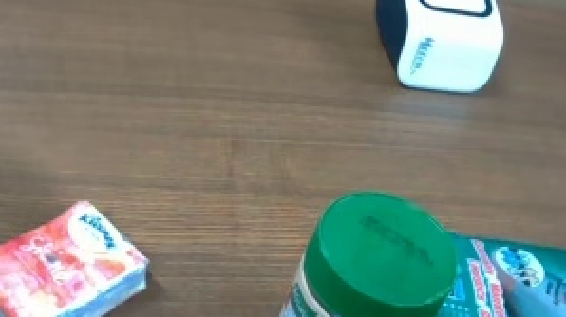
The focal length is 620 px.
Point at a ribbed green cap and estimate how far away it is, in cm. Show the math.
Position in the image: (380, 251)
Edges: (318, 227), (442, 301)
Span in the image = sqrt((442 - 318)^2 + (301 - 227)^2) = 144 px
Actual span ≈ 6.1 cm
Depth = focal length * actual span / span in the image = 620 * 6.1 / 144 = 26.3 cm
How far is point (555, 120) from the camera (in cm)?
54.3
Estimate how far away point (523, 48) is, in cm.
62.6
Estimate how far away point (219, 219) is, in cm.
37.7
